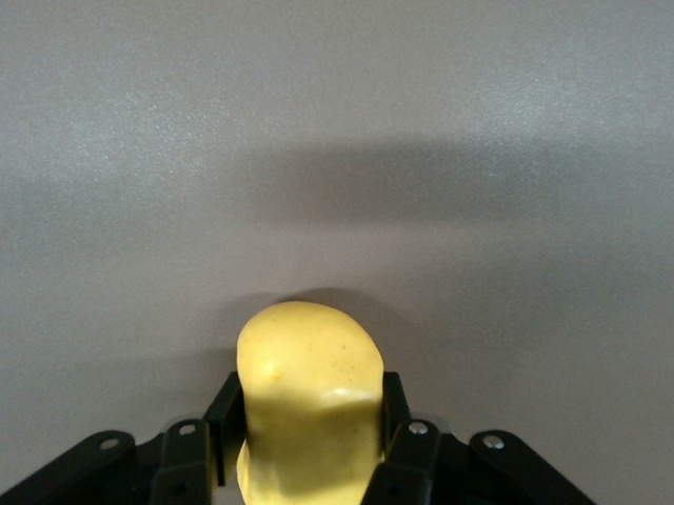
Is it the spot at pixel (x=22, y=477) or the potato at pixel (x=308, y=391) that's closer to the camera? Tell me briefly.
The nearer one is the potato at pixel (x=308, y=391).
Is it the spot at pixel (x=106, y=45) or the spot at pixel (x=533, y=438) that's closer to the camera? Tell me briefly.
The nearer one is the spot at pixel (x=106, y=45).
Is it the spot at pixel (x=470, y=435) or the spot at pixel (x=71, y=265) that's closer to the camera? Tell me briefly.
The nearer one is the spot at pixel (x=71, y=265).
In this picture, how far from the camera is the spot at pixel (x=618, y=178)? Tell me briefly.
Its depth is about 15.8 centimeters.
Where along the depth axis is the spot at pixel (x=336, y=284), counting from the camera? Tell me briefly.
Approximately 16.1 centimeters.
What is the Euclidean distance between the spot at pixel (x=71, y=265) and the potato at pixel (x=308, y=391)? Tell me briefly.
10.3 centimeters or so.
